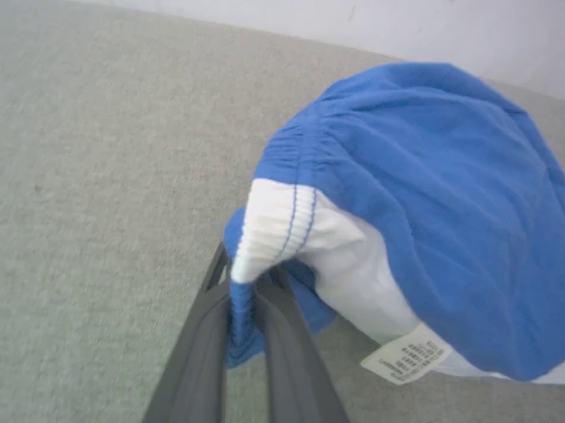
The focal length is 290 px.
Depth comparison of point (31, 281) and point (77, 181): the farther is point (77, 181).
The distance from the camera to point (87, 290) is 5.1 in.
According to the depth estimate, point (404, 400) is 5.6 in from the camera.
